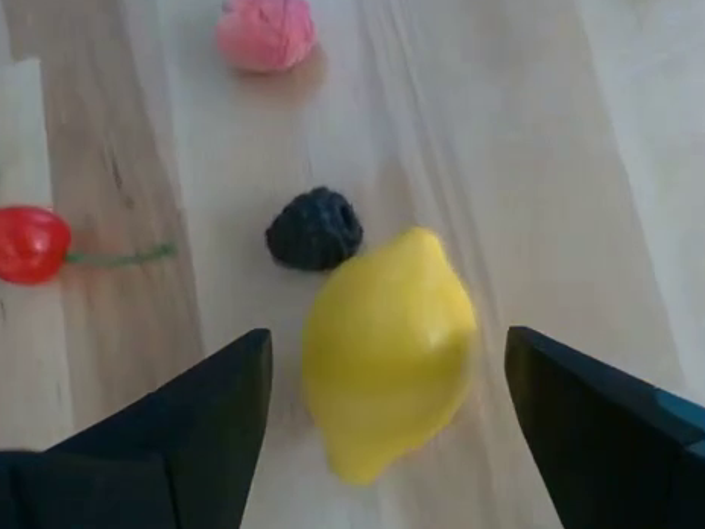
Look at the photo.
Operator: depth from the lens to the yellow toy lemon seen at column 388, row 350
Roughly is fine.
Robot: Roughly 10 cm.
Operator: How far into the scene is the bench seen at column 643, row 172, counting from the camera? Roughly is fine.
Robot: Approximately 14 cm.
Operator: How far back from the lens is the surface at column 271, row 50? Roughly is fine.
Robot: The depth is 14 cm.
